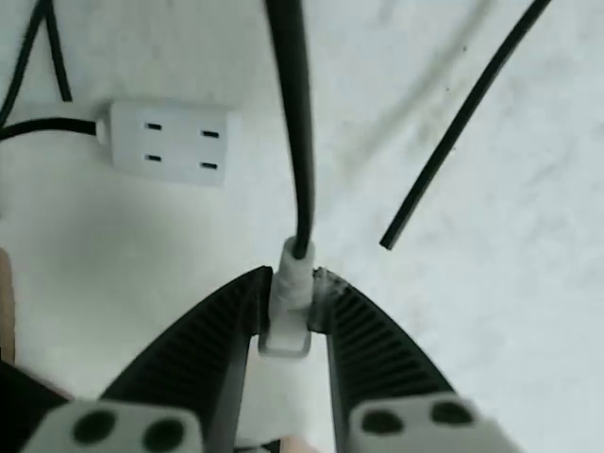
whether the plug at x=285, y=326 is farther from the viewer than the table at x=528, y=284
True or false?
false
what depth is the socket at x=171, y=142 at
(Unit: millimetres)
~181 millimetres
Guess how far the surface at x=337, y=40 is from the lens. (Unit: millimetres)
~167 millimetres
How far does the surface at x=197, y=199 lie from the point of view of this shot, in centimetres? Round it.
~19 centimetres
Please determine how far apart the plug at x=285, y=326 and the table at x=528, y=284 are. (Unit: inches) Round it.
~5 inches
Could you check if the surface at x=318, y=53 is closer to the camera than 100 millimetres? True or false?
false
